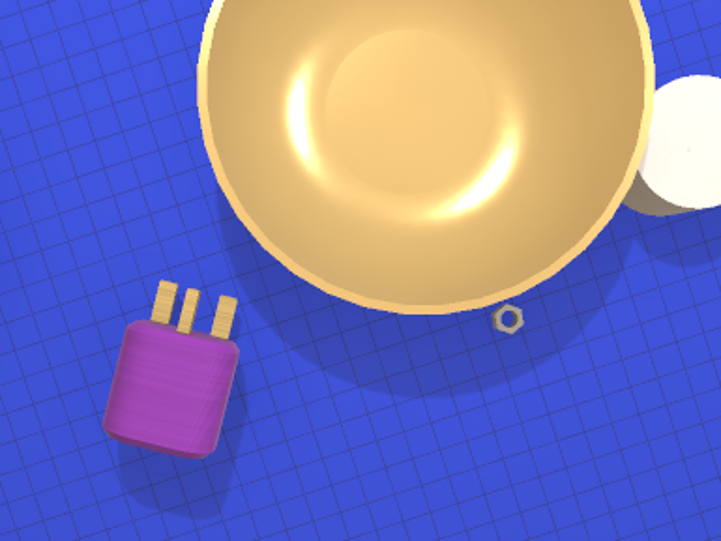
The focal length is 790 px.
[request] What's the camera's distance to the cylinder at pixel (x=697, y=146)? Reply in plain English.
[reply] I'd say 28.1 centimetres.
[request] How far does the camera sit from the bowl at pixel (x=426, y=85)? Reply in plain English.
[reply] Estimated at 29.5 centimetres.
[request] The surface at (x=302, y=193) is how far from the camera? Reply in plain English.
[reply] The depth is 28.2 centimetres.
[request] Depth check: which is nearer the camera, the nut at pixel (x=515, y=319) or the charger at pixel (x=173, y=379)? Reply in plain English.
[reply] The charger is nearer the lens.
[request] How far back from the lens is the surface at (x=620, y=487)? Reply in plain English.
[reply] Maybe 30.3 centimetres.
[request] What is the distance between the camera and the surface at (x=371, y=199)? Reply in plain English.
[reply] Close to 29.2 centimetres.
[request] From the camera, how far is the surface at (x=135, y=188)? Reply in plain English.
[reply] Around 28.7 centimetres.
